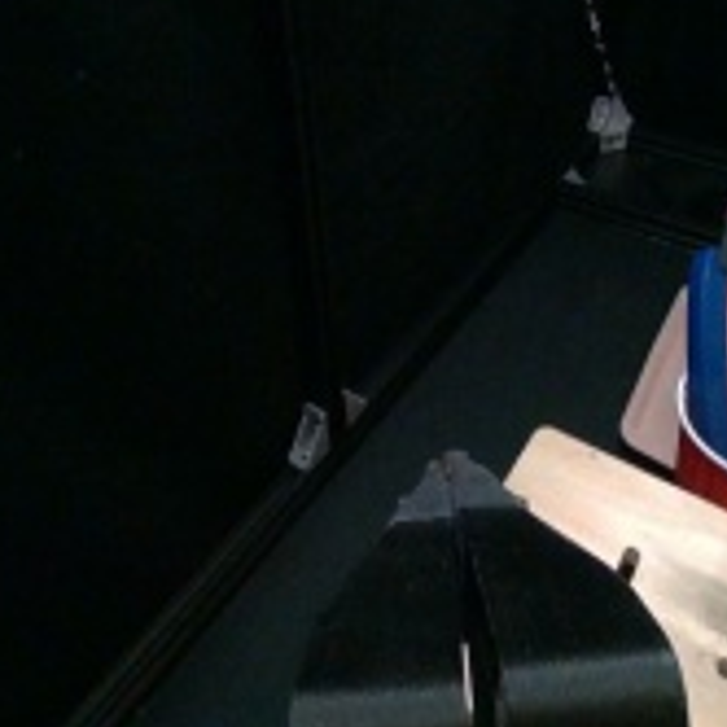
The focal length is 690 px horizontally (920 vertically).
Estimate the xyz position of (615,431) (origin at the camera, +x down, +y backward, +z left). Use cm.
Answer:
(4.0, -52.0, -19.7)

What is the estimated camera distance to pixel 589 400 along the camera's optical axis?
544 mm

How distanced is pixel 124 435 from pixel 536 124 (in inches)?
19.85

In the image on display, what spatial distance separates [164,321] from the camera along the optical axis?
399mm

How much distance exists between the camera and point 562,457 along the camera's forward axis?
1.185ft

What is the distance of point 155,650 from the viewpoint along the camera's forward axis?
0.422 meters

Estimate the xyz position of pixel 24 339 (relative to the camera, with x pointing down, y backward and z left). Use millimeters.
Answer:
(-8, -338, 158)

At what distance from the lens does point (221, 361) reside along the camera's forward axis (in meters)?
0.438

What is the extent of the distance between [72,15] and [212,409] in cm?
18.4

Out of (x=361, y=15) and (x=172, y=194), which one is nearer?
(x=172, y=194)

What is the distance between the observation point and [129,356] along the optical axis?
385 mm

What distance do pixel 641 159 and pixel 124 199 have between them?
661 millimetres

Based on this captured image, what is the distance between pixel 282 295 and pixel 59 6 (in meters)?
0.190

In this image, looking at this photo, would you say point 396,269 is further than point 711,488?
Yes

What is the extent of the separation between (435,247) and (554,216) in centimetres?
19.8

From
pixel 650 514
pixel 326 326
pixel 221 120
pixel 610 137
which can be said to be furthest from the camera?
pixel 610 137

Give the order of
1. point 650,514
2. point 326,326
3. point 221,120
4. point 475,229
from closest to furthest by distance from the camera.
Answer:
point 650,514 → point 221,120 → point 326,326 → point 475,229

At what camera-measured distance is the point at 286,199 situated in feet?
1.491

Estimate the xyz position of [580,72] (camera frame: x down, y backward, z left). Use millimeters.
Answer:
(-256, -784, -253)

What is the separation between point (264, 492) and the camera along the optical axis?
19.47 inches

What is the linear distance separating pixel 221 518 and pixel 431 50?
12.34 inches

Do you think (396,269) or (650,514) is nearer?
(650,514)

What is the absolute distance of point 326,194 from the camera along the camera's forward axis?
48.3 centimetres
